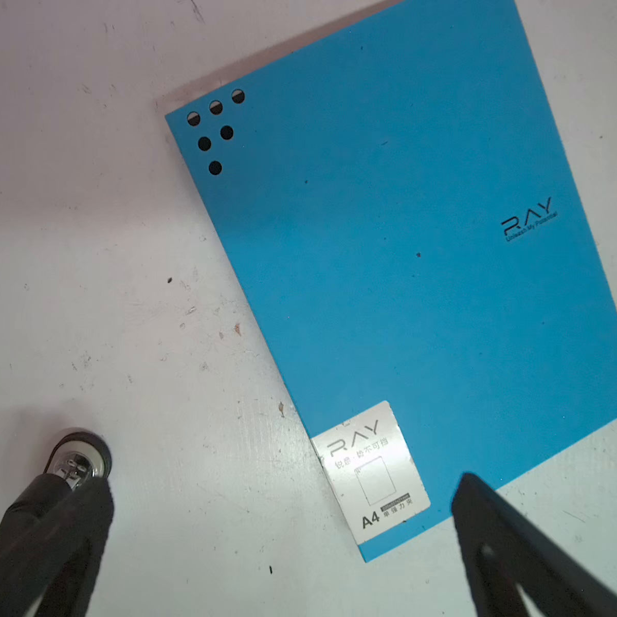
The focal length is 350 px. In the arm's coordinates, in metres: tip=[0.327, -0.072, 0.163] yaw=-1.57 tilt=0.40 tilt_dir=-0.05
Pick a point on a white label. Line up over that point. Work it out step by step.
White label: pixel (367, 461)
Going straight down, the gripper lands at: (267, 364)
Error right in the image: about 0.069 m
Error up in the image: about -0.060 m
Image right, in the arm's axes = (cos(yaw), sin(yaw)) = (cos(-1.57), sin(-1.57)) = (0.001, -1.000)
Image up, in the arm's axes = (-sin(yaw), cos(yaw)) = (1.000, 0.001)
Move = error right * image right + error up * image up = 0.069 * (0.001, -1.000) + (-0.060) * (1.000, 0.001) = (-0.060, -0.069) m
New position = tip + move = (0.327, -0.072) + (-0.060, -0.069) = (0.267, -0.141) m
Length of the move = sqrt((-0.060)^2 + (-0.069)^2) = 0.091 m
Lined up to begin with (within 0.02 m)? 0.091 >= 0.02, so no
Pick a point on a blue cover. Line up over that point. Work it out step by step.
Blue cover: pixel (391, 198)
Going straight down, the gripper lands at: (267, 364)
Error right in the image: about 0.082 m
Error up in the image: about 0.108 m
Image right, in the arm's axes = (cos(yaw), sin(yaw)) = (cos(-1.57), sin(-1.57)) = (0.001, -1.000)
Image up, in the arm's axes = (-sin(yaw), cos(yaw)) = (1.000, 0.001)
Move = error right * image right + error up * image up = 0.082 * (0.001, -1.000) + 0.108 * (1.000, 0.001) = (0.108, -0.082) m
New position = tip + move = (0.327, -0.072) + (0.108, -0.082) = (0.435, -0.154) m
Length of the move = sqrt(0.108^2 + (-0.082)^2) = 0.136 m
Lined up to begin with (within 0.02 m)? 0.136 >= 0.02, so no
